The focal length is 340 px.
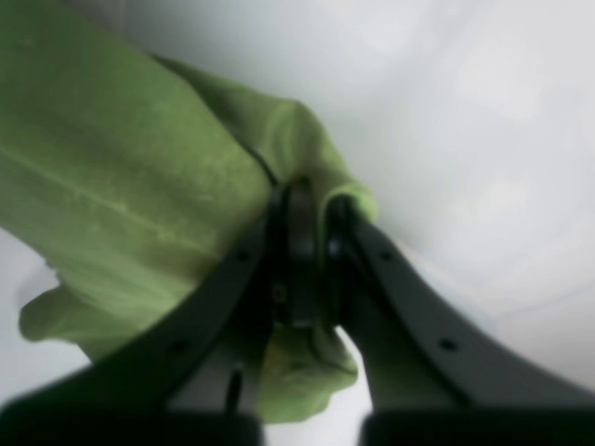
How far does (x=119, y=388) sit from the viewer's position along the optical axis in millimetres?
50

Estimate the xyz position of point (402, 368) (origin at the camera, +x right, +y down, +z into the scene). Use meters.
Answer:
(0.020, 0.028, 0.064)

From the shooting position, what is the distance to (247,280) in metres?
0.077

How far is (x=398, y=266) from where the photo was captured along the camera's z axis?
7.9 cm

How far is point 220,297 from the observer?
72mm

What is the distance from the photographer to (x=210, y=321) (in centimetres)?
6.5

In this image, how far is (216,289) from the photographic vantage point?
0.074 metres

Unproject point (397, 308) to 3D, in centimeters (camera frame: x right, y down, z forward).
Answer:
(2.0, 1.7, 6.5)

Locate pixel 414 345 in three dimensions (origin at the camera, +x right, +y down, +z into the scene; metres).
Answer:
(0.020, 0.021, 0.058)

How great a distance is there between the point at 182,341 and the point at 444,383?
1.72 inches

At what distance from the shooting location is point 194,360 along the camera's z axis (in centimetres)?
5.6

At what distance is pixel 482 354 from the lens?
0.054m

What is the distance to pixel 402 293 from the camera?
0.070 m
